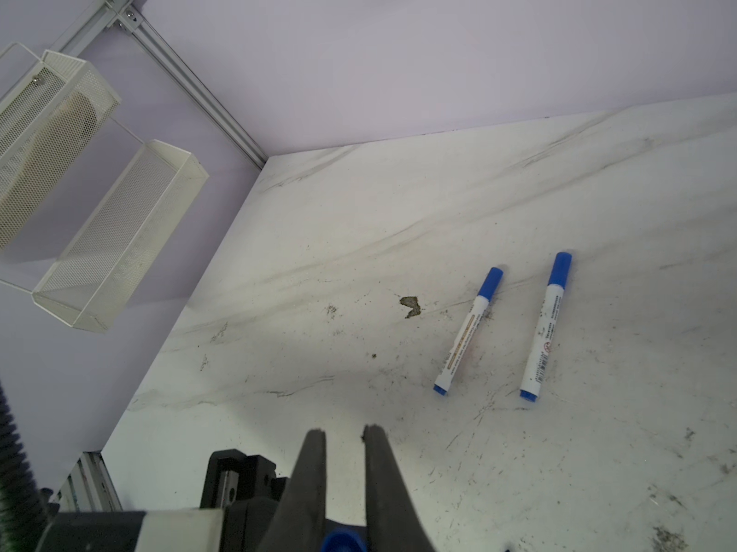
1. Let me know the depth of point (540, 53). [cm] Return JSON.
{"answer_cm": 35.6}
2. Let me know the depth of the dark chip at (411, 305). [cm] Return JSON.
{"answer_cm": 38.9}
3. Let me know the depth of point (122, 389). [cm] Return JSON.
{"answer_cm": 62.3}
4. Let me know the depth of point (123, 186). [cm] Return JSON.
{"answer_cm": 55.2}
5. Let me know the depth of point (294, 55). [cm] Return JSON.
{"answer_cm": 48.6}
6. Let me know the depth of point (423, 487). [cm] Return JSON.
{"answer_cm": 29.9}
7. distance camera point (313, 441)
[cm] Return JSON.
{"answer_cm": 8.6}
